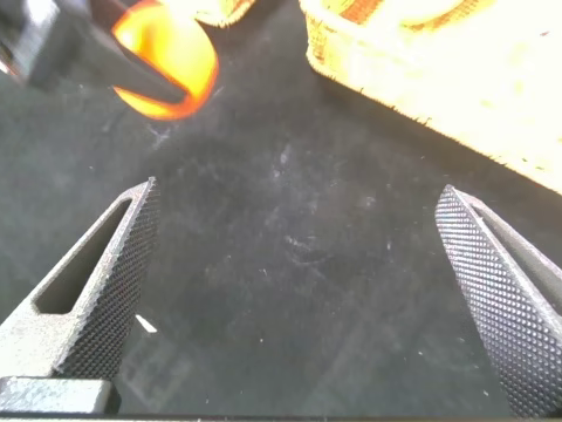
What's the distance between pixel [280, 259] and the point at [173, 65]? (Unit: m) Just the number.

0.161

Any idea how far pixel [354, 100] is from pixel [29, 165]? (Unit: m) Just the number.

0.322

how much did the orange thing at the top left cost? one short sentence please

i can't tell its price from the photo.

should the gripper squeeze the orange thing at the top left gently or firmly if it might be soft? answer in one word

gently

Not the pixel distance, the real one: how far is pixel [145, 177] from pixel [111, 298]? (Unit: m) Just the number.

0.270

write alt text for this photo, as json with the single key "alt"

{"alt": "a wrist camera view of two textured grey gripper fingers over a scuffed dark surface, with a bright orange object at the top left and a pale yellowish item at the top right"}

